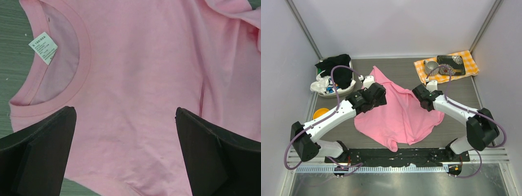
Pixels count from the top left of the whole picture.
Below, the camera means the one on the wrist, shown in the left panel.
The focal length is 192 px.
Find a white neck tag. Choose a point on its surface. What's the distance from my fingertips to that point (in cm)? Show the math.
Where the fingertips would meet: at (125, 112), depth: about 14.9 cm
White neck tag: at (43, 47), depth: about 28.5 cm
Forward = object depth - fingertip depth = 28.5 - 14.9 = 13.6 cm
Right of the fingertips: about -12.6 cm
Down from the fingertips: about -8.0 cm
Distance = sqrt(forward^2 + right^2 + down^2) = sqrt(13.6^2 + (-12.6)^2 + (-8.0)^2) = 20.2 cm
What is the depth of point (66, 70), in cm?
29.6
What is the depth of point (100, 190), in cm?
32.2
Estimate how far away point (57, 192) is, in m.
0.112
